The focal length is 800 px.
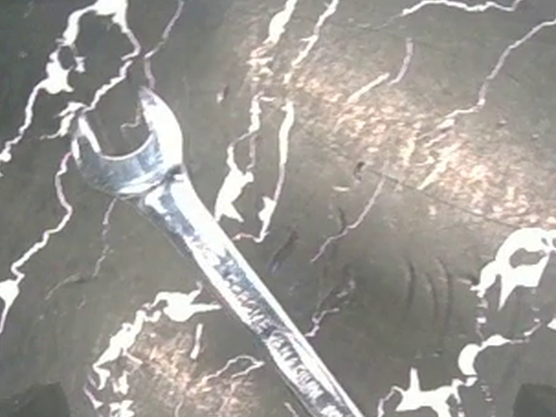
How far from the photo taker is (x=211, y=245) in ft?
0.822

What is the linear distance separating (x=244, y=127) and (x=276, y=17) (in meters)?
0.034

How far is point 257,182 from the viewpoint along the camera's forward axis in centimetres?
25.1

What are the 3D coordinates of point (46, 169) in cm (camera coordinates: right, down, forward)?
(-7.3, -1.2, 25.7)

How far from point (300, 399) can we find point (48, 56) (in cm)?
13.3

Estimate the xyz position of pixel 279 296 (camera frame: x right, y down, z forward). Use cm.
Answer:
(0.1, 2.8, 25.1)

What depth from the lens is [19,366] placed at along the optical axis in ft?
0.847

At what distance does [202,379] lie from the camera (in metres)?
0.253

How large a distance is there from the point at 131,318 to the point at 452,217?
0.350ft

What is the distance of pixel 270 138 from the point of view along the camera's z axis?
25.1 cm

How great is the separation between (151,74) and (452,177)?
0.323 ft

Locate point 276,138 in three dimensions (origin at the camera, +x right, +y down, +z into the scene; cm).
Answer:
(0.0, -2.1, 25.1)

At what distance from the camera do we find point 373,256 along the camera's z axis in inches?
9.79

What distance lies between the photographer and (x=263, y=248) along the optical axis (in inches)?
9.89

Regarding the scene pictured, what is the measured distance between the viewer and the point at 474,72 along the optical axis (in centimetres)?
24.6

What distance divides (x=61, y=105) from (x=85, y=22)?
2.6 cm

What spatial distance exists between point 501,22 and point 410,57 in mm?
29

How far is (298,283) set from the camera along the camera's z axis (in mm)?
250
